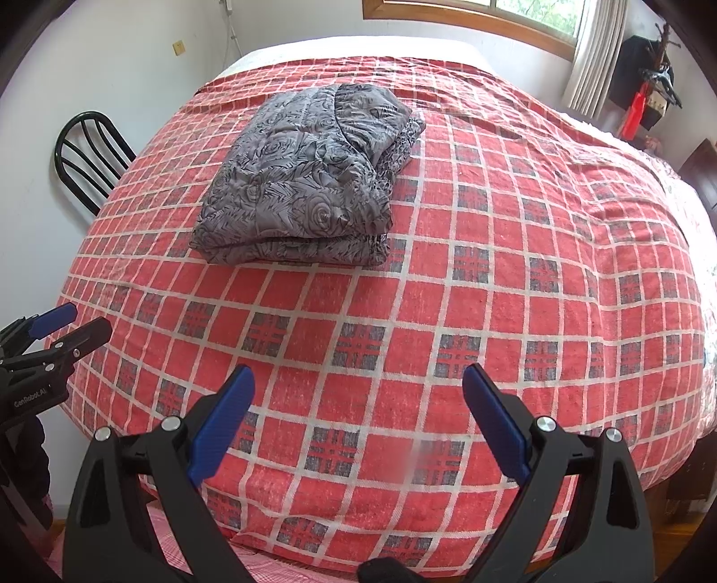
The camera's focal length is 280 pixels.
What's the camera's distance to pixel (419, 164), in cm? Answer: 35 centimetres or so.
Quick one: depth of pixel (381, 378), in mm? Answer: I'd say 235 millimetres.
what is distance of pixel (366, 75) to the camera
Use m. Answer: I'd estimate 0.53 metres.
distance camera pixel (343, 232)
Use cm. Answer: Looks like 22 centimetres.
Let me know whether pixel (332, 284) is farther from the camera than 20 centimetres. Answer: yes
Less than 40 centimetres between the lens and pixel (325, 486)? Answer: yes
